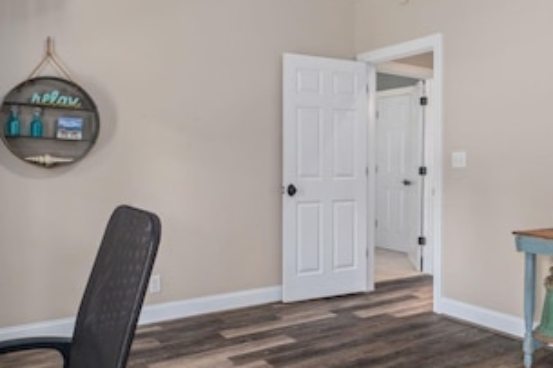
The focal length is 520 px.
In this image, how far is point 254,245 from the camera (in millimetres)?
4417

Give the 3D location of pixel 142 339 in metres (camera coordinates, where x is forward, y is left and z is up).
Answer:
(3.65, 0.88, -1.04)

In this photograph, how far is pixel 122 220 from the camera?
1440 millimetres

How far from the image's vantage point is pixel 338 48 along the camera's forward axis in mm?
4828

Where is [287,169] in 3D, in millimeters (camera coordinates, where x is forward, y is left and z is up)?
(4454, -105, 130)

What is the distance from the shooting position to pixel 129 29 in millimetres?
3835

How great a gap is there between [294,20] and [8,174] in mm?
2555

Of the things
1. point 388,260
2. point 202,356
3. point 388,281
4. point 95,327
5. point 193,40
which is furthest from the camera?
point 388,260

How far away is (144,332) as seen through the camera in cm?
378

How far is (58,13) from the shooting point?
11.8 ft

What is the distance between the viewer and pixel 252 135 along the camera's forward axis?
439cm

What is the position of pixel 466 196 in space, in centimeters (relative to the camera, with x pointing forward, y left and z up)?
(384, -144, -9)

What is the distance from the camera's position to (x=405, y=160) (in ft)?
21.8

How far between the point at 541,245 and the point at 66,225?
119 inches

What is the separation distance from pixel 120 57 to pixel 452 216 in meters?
2.72

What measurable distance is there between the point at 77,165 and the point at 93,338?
2534mm

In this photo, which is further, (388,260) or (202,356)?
(388,260)

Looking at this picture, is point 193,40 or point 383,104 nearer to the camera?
point 193,40

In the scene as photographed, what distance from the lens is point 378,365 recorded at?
3127 mm

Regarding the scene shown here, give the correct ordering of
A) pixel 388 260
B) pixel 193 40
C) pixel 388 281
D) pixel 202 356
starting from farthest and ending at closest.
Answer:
pixel 388 260 → pixel 388 281 → pixel 193 40 → pixel 202 356

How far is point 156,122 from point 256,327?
5.48 ft

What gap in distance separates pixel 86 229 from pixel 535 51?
3265 mm

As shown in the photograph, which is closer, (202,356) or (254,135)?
(202,356)
